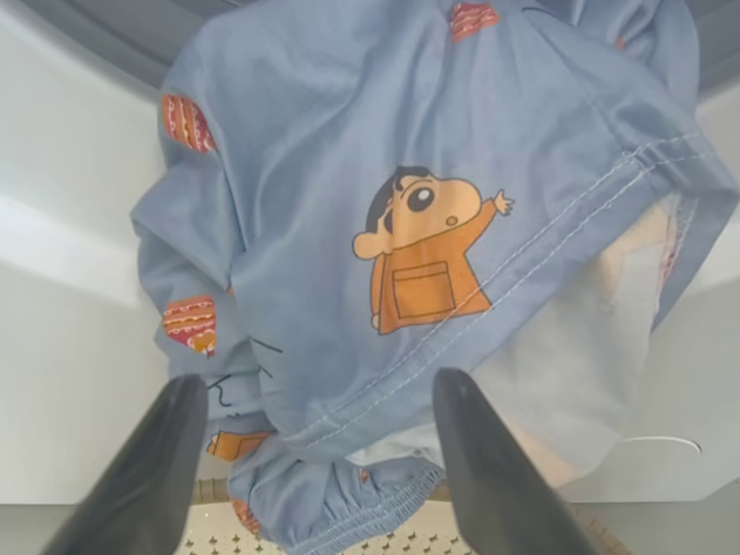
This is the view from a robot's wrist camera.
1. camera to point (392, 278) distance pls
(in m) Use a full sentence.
The distance from the camera to point (392, 278) comes out to 0.171 m.
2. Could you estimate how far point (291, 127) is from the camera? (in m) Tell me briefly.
Along the camera's viewing axis, point (291, 127) is 0.171 m out.
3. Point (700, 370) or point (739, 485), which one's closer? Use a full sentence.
Of point (739, 485) and point (700, 370), the shallower in depth is point (700, 370).
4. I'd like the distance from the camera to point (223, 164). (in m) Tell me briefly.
Point (223, 164) is at a depth of 0.168 m.
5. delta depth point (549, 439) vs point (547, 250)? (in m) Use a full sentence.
The difference in camera distance, point (549, 439) minus point (547, 250), is 0.026 m.
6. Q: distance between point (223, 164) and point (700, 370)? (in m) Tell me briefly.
As the crow flies, point (223, 164) to point (700, 370) is 0.251 m.
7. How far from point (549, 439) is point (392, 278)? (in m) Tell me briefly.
The distance separating point (392, 278) and point (549, 439) is roughly 0.078 m.
